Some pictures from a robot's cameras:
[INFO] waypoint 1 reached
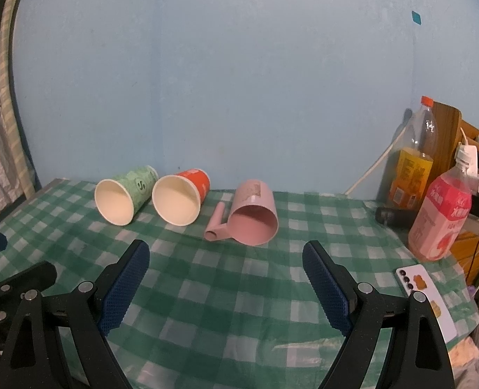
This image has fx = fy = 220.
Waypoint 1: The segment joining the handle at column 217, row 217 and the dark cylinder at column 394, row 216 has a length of 13.6 inches.
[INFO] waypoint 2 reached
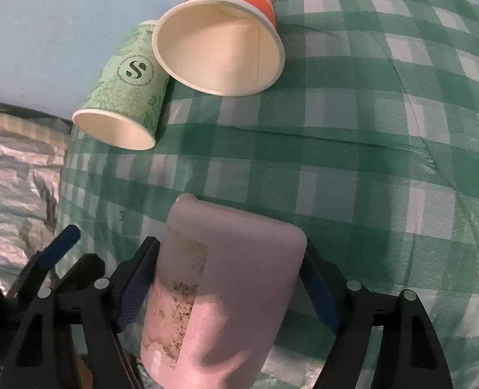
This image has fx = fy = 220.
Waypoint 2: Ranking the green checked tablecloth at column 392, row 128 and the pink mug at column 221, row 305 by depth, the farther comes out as the green checked tablecloth.
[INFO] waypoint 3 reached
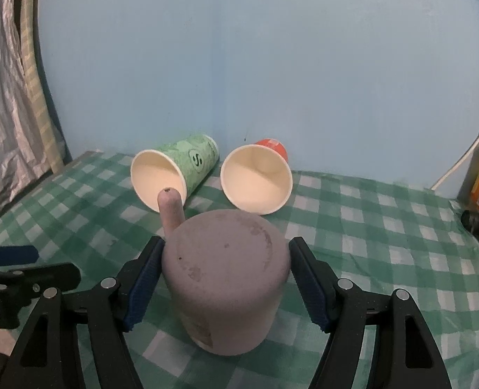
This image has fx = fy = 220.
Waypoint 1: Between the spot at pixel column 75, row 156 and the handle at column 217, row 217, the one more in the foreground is the handle at column 217, row 217.
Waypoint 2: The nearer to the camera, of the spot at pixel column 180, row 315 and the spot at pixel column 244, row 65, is the spot at pixel column 180, row 315.
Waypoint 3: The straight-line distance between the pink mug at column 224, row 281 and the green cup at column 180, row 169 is 6.5 inches.
